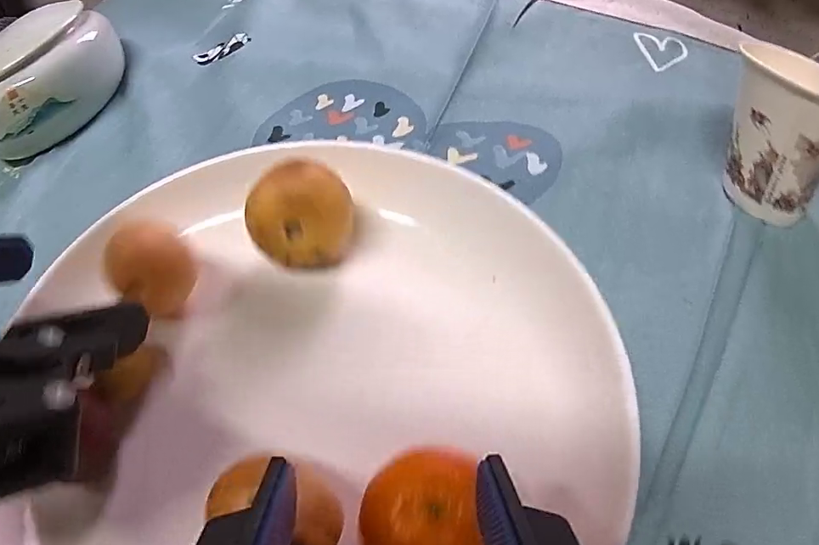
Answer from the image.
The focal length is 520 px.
If a divider is placed between the pale yellow fruit at (147, 261) and the yellow speckled fruit at (298, 211), on which side of it in the image does the yellow speckled fruit at (298, 211) end up, left or right?
(1) right (2) left
1
From the camera's view, would pushing the yellow speckled fruit at (298, 211) on its right side make it slide toward the pale yellow fruit at (147, 261)?
(1) no (2) yes
2
